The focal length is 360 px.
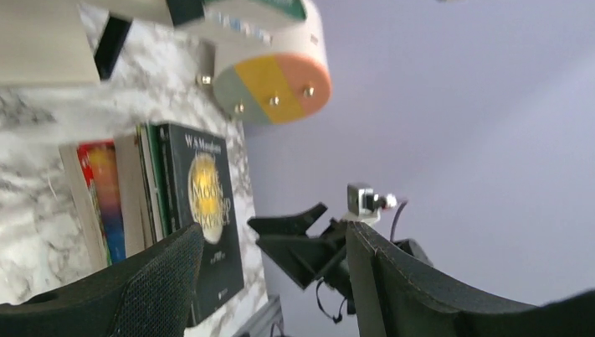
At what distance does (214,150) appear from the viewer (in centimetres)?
47.9

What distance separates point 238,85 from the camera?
721mm

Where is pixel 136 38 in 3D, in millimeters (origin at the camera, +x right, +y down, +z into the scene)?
(-249, -200, 563)

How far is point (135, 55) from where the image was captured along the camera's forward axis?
552 millimetres

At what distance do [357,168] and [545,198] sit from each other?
41.1 centimetres

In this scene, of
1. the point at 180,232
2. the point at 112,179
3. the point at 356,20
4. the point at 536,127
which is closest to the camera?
the point at 180,232

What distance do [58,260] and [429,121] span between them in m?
0.782

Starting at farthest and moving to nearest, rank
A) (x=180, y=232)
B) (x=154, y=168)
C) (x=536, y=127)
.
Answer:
(x=536, y=127) → (x=154, y=168) → (x=180, y=232)

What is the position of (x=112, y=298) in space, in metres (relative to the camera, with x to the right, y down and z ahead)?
(-0.038, 0.027, 0.072)

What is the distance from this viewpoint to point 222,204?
47.8cm

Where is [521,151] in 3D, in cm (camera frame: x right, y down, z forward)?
(49.4, -3.7, 80.4)

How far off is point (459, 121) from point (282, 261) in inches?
24.29

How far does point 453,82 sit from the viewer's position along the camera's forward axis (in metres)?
0.858

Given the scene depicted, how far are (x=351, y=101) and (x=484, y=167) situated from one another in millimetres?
347

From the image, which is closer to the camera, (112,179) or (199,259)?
(199,259)

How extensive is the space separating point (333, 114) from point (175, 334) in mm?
858

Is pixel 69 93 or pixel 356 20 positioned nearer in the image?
pixel 69 93

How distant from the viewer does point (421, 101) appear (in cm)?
87.9

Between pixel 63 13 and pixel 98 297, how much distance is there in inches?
17.12

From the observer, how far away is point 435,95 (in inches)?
34.24

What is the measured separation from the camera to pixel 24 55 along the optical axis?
1.117ft

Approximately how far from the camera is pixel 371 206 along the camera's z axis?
49.3 cm
